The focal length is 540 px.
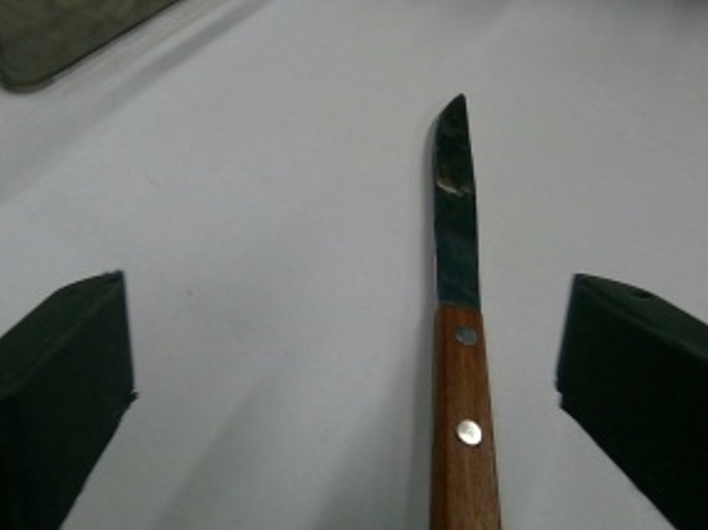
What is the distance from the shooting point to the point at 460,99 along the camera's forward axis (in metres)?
0.23

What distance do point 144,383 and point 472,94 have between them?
0.18 metres

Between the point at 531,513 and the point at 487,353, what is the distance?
0.04 m

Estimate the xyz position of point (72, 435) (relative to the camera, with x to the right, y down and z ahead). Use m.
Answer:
(-0.039, 0.024, 0.071)

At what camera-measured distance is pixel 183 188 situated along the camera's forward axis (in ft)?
0.57

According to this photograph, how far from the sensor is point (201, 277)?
0.507ft

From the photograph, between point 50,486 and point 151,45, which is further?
point 151,45

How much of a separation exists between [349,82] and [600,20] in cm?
16.2

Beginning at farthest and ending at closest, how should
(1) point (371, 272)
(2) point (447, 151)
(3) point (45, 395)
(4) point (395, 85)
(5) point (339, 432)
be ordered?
(4) point (395, 85), (2) point (447, 151), (1) point (371, 272), (5) point (339, 432), (3) point (45, 395)

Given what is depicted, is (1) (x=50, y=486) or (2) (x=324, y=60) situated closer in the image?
(1) (x=50, y=486)

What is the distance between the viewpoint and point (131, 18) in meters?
0.21

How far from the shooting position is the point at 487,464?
12.6 centimetres

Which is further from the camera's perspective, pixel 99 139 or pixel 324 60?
pixel 324 60

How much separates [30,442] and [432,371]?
10.6cm

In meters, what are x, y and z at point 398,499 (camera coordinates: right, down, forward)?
(0.010, 0.055, 0.128)

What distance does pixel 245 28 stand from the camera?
0.24 meters

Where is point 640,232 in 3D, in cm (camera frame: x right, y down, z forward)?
(10.1, -1.1, 20.1)

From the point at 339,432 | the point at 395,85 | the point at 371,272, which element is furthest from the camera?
the point at 395,85

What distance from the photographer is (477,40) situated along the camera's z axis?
266mm

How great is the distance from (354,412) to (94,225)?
9.6cm

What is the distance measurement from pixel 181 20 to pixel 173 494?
201 mm

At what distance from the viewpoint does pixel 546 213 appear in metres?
0.20

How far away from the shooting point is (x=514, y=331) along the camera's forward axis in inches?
6.48
